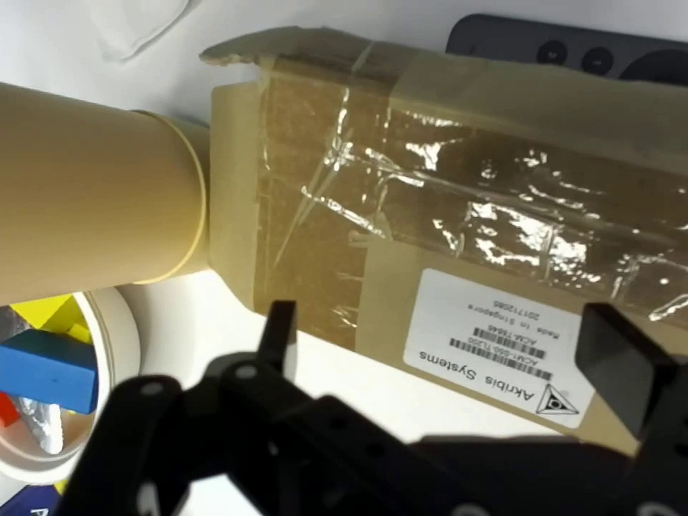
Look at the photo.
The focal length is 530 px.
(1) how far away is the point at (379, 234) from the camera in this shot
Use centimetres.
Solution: 22 centimetres
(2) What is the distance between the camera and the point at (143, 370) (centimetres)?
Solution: 36 centimetres
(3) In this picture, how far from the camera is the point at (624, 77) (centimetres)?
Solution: 22 centimetres
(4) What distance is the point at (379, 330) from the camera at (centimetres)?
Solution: 24 centimetres
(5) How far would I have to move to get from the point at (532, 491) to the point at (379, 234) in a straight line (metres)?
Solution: 0.15 metres
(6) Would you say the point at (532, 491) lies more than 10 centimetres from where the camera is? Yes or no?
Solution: no
